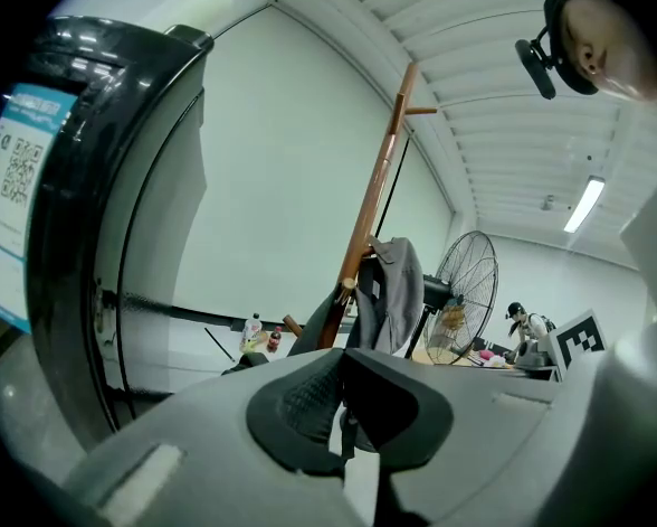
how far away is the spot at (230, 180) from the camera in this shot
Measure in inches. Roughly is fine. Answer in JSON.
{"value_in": 29}

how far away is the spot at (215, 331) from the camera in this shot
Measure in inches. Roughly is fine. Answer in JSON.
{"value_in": 32}

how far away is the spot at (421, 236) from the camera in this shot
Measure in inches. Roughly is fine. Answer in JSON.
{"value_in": 75}

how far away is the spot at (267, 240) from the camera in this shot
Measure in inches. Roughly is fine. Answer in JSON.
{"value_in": 36}

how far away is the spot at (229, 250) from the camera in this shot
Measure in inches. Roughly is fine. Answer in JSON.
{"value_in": 32}

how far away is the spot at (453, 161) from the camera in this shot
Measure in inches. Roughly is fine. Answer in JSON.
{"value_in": 66}

